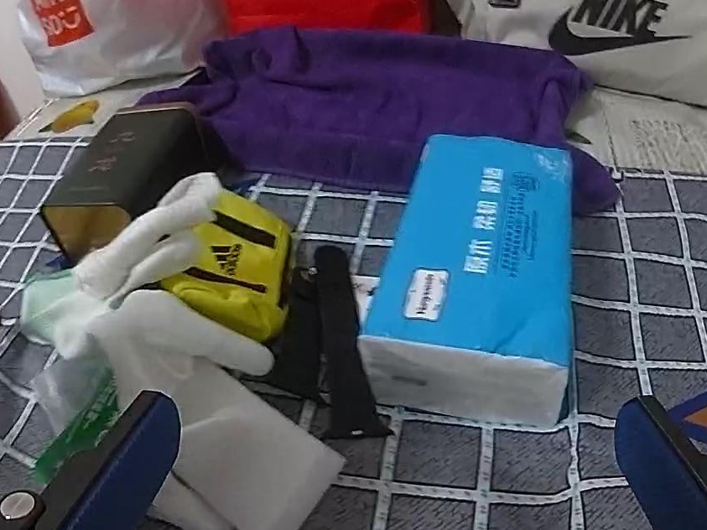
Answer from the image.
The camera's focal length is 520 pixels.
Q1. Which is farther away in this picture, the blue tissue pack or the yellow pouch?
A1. yellow pouch

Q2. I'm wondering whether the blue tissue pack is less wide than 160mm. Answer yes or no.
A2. yes

